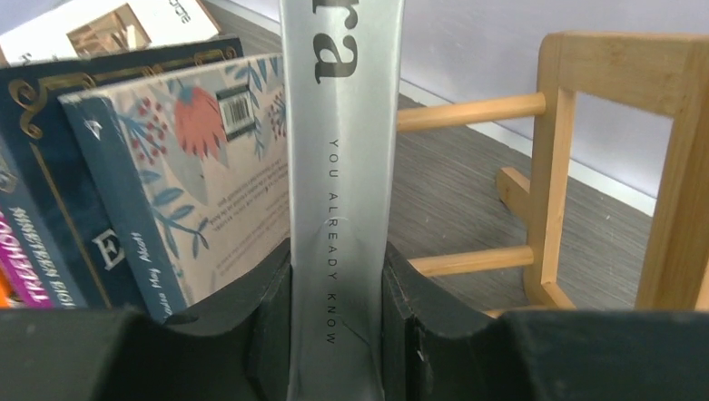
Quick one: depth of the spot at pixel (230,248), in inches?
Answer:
7.1 inches
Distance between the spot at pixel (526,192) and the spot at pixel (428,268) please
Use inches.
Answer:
3.8 inches
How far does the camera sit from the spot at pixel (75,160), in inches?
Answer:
5.2 inches
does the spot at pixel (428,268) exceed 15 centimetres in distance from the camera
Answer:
Yes
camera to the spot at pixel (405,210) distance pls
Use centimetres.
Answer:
36.6 centimetres
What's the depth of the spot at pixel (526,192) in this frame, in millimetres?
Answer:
312 millimetres
